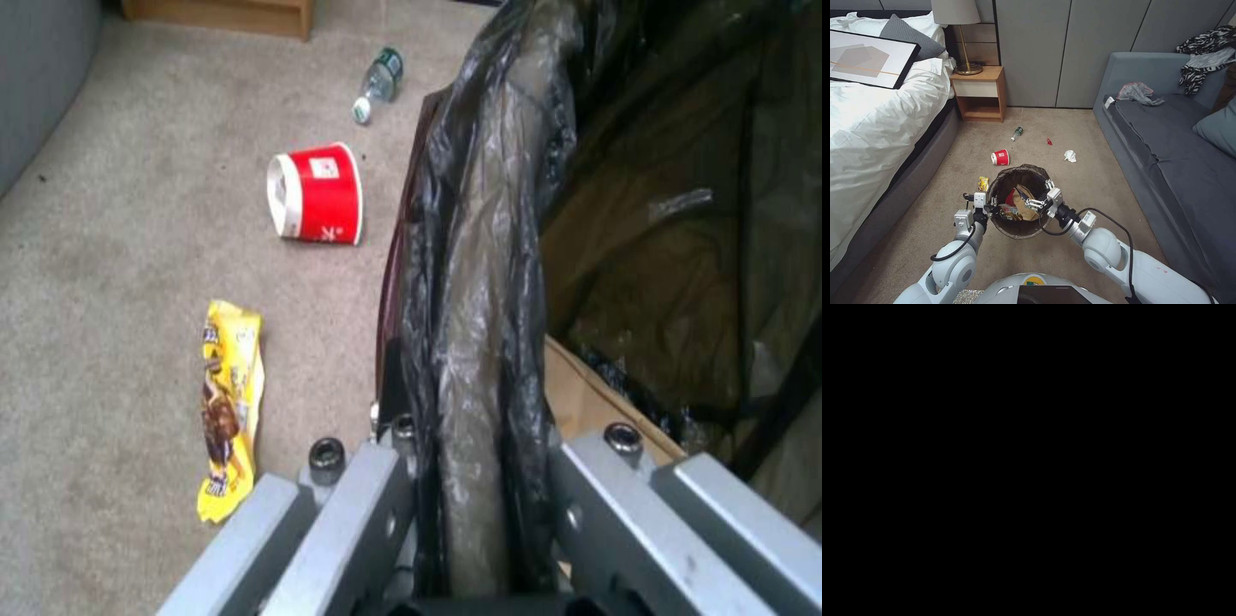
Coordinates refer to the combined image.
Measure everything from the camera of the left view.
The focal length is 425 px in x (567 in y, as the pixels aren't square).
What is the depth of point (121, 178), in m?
0.66
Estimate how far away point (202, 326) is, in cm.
53.2
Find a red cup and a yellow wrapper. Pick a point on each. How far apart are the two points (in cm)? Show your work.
Red cup: pixel (317, 194), depth ≈ 57.9 cm
Yellow wrapper: pixel (229, 402), depth ≈ 44.6 cm
Difference across the image ≈ 20.3 cm
Depth difference = 57.9 - 44.6 = 13.3 cm
Total distance = √(difference across the image² + depth difference²) = √(20.3² + 13.3²) = 24.3 cm
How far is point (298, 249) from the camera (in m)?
0.62
